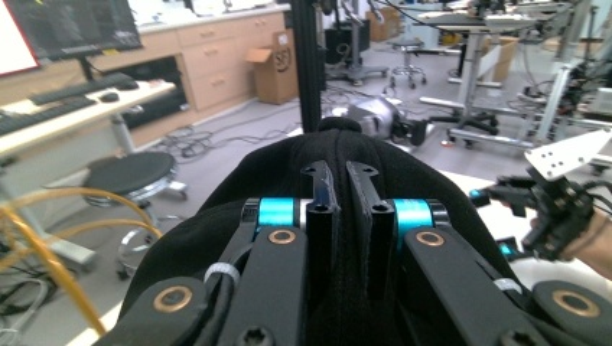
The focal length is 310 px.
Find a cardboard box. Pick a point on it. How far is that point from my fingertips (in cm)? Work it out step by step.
Where the fingertips would meet: pixel (334, 190), depth ~ 11.2 cm
Cardboard box: pixel (276, 74), depth ~ 297.0 cm
Ahead = object depth - fingertip depth = 297.0 - 11.2 = 285.8 cm
Right of the fingertips ~ -27.7 cm
Down from the fingertips ~ -93.8 cm
Total distance = sqrt(ahead**2 + right**2 + down**2) = sqrt(285.8**2 + (-27.7)**2 + (-93.8)**2) = 302.1 cm
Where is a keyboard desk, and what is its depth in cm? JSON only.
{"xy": [74, 108], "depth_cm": 127.2}
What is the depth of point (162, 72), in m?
2.488
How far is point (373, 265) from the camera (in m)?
0.083
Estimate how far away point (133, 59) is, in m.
2.285
